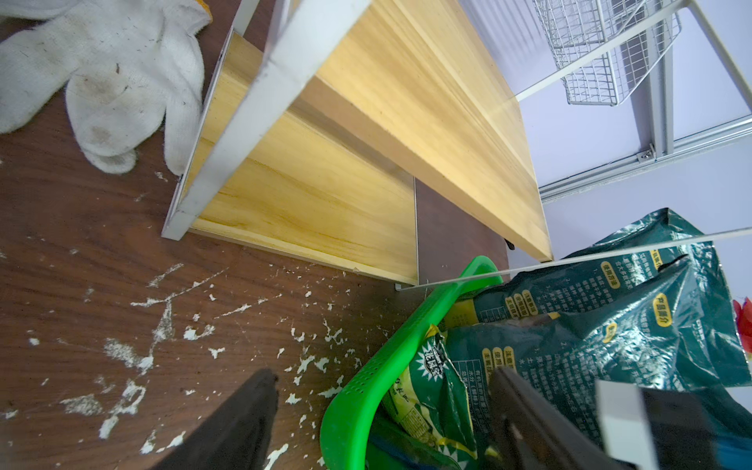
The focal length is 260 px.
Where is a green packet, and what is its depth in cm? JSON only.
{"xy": [427, 404], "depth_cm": 23.5}
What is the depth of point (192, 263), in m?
0.221
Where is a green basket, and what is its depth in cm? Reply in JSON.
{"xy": [348, 416], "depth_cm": 20.0}
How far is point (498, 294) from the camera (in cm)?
33.2
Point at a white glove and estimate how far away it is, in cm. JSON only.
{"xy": [118, 46], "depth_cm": 20.4}
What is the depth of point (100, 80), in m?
0.195
